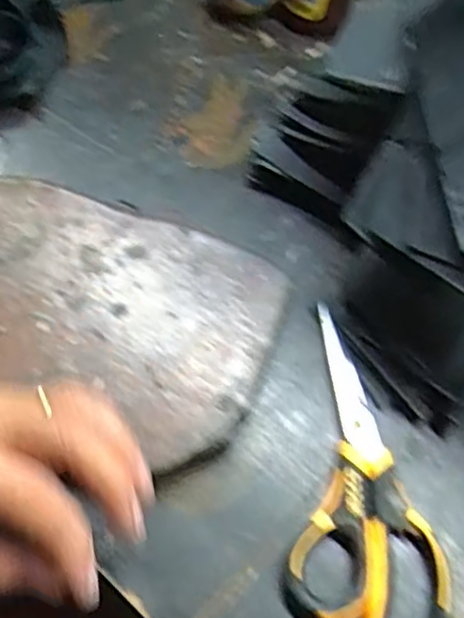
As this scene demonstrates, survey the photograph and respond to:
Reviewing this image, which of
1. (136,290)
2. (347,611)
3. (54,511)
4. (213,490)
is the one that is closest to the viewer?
(54,511)

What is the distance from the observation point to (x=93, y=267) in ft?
1.338

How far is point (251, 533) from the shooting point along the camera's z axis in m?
0.353

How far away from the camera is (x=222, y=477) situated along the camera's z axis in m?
0.368

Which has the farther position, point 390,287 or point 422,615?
point 390,287

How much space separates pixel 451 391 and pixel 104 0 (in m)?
0.462

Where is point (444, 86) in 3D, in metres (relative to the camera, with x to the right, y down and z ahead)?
(0.111, -0.116, 0.350)

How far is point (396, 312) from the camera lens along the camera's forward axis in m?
0.411

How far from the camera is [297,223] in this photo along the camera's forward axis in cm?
47.4

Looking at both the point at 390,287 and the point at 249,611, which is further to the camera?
the point at 390,287

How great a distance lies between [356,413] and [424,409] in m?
0.042

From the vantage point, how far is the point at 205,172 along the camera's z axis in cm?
49.3

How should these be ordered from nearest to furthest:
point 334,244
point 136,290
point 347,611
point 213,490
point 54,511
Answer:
point 54,511 → point 347,611 → point 213,490 → point 136,290 → point 334,244

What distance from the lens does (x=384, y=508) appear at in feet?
1.173

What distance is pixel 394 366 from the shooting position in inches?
15.93

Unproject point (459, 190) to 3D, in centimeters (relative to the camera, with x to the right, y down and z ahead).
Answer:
(11.5, -6.0, 34.1)

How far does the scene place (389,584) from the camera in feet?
1.120

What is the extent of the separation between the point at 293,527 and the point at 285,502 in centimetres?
1.5

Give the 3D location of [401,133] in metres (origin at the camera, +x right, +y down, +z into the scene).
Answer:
(0.095, -0.099, 0.378)

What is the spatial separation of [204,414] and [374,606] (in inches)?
5.04

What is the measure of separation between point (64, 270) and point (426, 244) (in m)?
0.213

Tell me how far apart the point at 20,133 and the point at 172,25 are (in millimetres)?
181

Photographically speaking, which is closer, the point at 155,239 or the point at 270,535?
the point at 270,535
